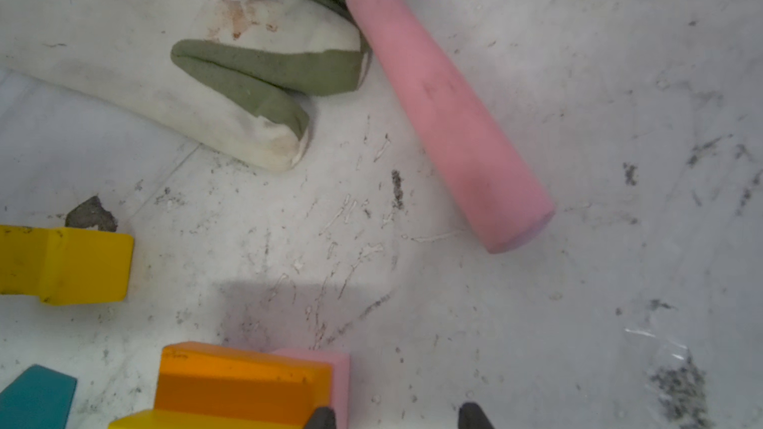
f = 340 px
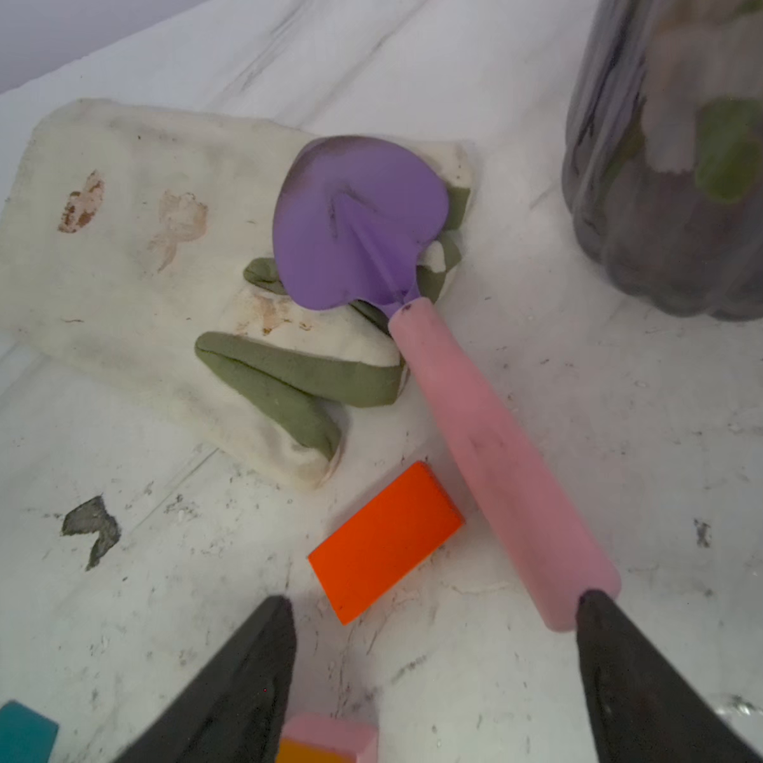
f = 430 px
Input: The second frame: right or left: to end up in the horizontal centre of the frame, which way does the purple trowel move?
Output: left
